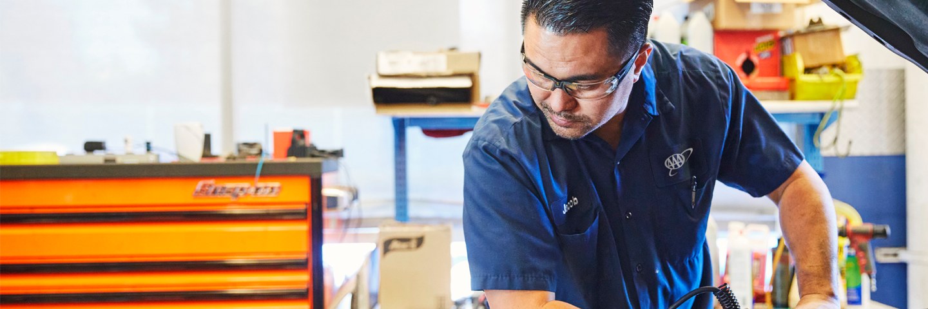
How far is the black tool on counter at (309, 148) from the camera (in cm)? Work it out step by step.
Opposite edges: (287, 150), (343, 150)
Actual span ≈ 20.1 cm
Apparent span = 343 − 287 = 56 px
Focal length ≈ 600 px
Depth = focal length × actual span ÷ apparent span = 600 × 20.1 ÷ 56 = 215.4 cm
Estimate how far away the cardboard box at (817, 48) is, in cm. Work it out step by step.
Opposite edges: (783, 53), (842, 44)
Actual span ≈ 24.8 cm
Apparent span = √((842 − 783)² + (53 − 44)²) = 60 px
Depth = focal length × actual span ÷ apparent span = 600 × 24.8 ÷ 60 = 248.0 cm
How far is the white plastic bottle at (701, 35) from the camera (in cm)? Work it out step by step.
Opposite edges: (701, 10), (701, 51)
Actual span ≈ 17.5 cm
Apparent span = 51 − 10 = 41 px
Depth = focal length × actual span ÷ apparent span = 600 × 17.5 ÷ 41 = 256.1 cm
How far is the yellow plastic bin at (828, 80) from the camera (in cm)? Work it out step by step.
Opposite edges: (783, 75), (863, 75)
Actual span ≈ 32.2 cm
Apparent span = 863 − 783 = 80 px
Depth = focal length × actual span ÷ apparent span = 600 × 32.2 ÷ 80 = 241.5 cm
